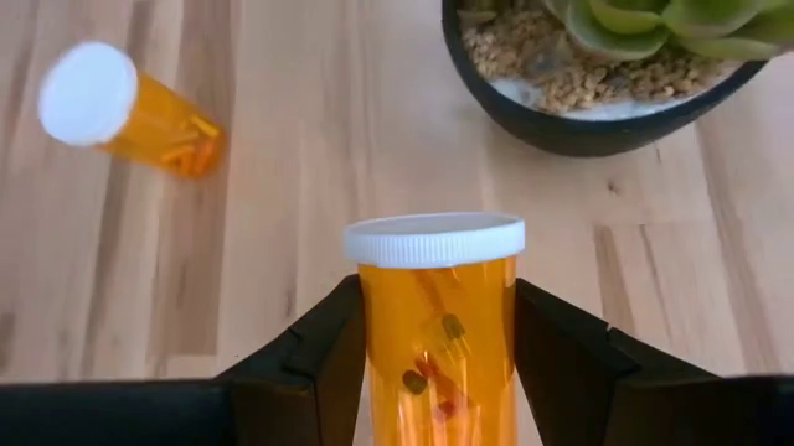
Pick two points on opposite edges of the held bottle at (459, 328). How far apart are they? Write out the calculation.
Actual size ≈ 3.3 cm
Opposite edges: (366, 328), (512, 328)
Size in the image = 512 − 366 = 146 px
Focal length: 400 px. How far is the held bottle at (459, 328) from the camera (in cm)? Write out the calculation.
Depth = focal length × actual size ÷ size in the image = 400 × 3.3 ÷ 146 = 9.0 cm
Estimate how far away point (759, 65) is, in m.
0.105
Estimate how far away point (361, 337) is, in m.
0.090
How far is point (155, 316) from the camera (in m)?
0.211
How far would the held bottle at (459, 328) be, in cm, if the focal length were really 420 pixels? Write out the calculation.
Depth = focal length × actual size ÷ size in the image = 420 × 3.3 ÷ 146 = 9.5 cm
